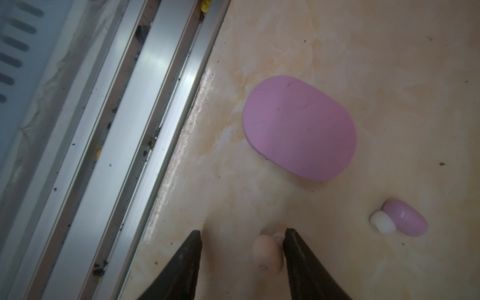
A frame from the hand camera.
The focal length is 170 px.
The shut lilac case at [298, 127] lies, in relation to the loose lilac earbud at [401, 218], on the left side of it in the image.
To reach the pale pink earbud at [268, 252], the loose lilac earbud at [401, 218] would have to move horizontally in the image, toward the left.
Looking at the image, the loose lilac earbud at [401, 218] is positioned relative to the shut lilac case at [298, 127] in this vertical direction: down.
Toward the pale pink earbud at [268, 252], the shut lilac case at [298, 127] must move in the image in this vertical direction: down.
